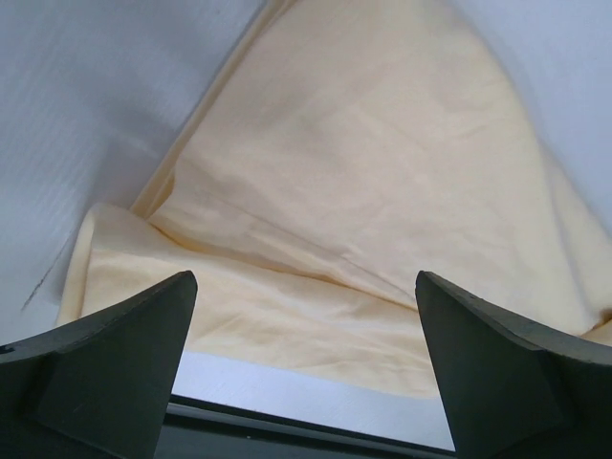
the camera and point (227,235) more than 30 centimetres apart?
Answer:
no
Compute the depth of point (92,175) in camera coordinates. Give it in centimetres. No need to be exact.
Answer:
17 centimetres
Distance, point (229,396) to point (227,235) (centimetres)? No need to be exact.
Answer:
17 centimetres
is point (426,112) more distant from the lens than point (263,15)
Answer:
yes
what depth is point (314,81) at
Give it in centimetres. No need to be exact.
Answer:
17 centimetres
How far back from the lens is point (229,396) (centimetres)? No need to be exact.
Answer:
31 centimetres
